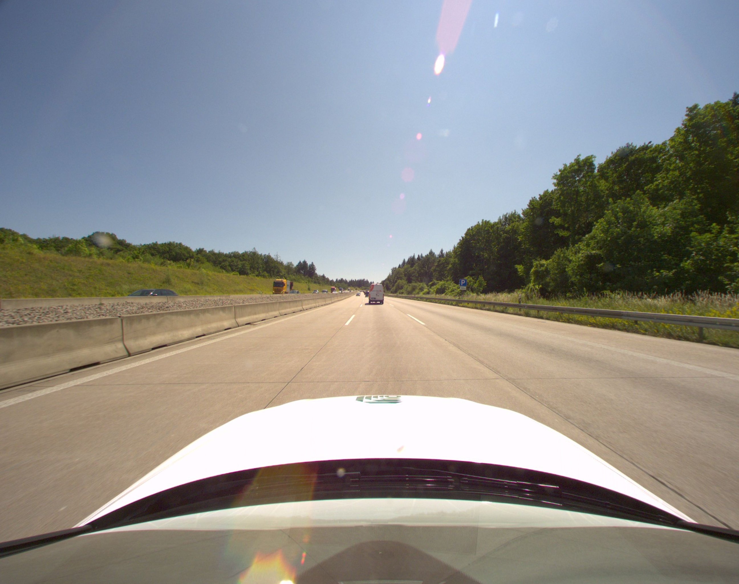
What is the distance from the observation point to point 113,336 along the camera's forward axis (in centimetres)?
673

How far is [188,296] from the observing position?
15147 millimetres

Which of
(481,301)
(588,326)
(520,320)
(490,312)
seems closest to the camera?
(588,326)

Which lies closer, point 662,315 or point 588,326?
point 662,315

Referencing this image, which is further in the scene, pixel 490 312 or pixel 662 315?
pixel 490 312

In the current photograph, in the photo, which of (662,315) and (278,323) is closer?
(662,315)

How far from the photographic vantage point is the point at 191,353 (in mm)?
7250

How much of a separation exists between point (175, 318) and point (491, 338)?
1023 centimetres

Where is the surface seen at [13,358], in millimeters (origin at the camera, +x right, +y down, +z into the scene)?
(-6370, 1194, 4882)

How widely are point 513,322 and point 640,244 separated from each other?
1254 cm

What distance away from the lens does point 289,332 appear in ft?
35.8

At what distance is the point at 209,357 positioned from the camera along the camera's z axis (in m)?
6.76

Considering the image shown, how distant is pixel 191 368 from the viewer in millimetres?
5670

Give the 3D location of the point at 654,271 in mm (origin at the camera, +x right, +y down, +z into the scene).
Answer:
(18313, -1209, 18108)

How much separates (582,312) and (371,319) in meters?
10.2

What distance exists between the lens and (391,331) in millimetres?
10775

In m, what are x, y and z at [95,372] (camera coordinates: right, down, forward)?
(-5.66, 1.64, 5.60)

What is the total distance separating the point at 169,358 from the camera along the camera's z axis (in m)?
6.83

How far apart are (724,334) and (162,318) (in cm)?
1656

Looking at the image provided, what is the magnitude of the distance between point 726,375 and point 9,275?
2793cm

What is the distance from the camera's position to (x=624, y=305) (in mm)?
13616

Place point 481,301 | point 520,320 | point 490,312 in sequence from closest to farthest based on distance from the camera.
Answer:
1. point 520,320
2. point 490,312
3. point 481,301

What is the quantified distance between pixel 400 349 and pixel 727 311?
1138 cm
